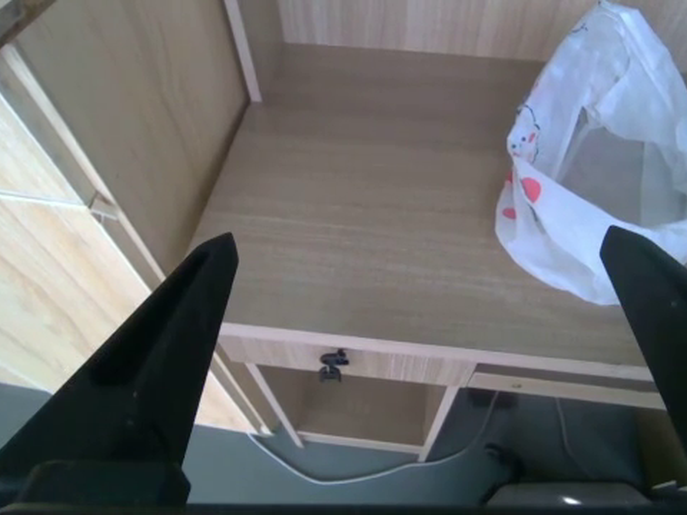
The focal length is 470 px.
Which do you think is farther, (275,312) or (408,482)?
(408,482)

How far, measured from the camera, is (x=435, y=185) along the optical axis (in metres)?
0.559

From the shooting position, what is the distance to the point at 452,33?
0.674 meters

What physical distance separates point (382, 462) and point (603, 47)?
89.6 cm

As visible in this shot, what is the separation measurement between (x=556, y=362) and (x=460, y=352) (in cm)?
9.0

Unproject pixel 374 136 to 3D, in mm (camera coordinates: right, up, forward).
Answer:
(40, 153, 610)

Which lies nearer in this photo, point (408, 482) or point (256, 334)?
point (256, 334)

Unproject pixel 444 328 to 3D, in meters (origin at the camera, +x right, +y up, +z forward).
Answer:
(0.097, -0.068, 0.451)

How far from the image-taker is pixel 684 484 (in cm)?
87.7

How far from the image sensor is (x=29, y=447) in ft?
0.238

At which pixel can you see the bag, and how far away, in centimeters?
[608, 158], 57.0 centimeters

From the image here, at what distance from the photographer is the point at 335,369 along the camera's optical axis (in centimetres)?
51.0

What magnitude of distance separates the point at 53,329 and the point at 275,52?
502mm

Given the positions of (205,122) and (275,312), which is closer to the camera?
(275,312)

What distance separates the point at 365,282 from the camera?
1.588 feet

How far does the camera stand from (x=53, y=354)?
793 millimetres

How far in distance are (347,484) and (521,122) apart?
851 millimetres

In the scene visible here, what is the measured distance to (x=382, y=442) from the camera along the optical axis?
97.4 cm
